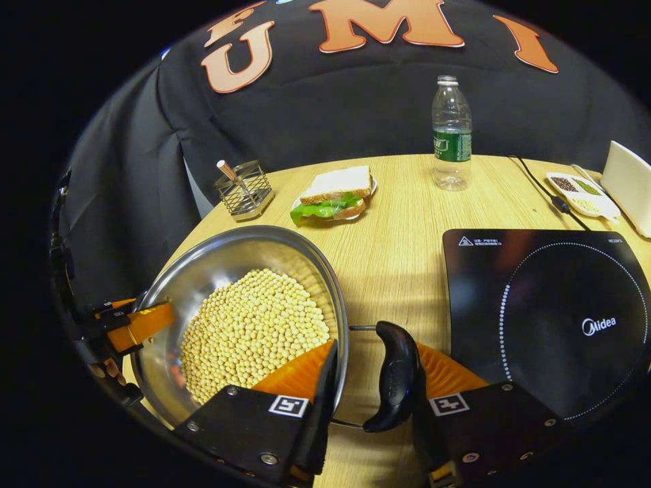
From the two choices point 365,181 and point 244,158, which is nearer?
point 365,181

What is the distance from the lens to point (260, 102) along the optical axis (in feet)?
1.503

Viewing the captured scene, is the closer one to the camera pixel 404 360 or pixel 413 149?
pixel 404 360

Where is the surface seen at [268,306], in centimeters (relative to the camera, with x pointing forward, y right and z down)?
(21.2, -6.1, 7.1)

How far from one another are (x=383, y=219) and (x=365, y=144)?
36.0 cm

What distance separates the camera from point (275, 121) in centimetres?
51.4

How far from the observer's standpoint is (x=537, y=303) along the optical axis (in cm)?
9.3

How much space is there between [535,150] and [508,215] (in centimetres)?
40.6

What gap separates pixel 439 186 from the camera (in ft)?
1.011

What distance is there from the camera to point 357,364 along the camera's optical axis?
156mm

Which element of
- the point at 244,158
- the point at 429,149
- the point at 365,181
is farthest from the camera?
the point at 244,158

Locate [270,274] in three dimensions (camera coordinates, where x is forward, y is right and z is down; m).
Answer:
(0.241, -0.063, 0.039)

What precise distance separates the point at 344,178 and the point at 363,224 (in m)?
0.097

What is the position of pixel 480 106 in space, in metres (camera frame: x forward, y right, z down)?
(0.317, 0.343, -0.391)

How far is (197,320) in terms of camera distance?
220 millimetres

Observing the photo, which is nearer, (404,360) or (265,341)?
(404,360)

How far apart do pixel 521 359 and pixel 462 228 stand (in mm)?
201

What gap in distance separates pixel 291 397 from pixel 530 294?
169 millimetres

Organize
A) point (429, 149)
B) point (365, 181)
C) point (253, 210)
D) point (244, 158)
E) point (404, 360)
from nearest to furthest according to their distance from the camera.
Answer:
point (404, 360) → point (365, 181) → point (253, 210) → point (429, 149) → point (244, 158)

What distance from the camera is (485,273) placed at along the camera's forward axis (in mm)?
130

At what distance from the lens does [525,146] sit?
33.3 centimetres

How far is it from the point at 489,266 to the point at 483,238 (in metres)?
0.034

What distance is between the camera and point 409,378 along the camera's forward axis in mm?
78
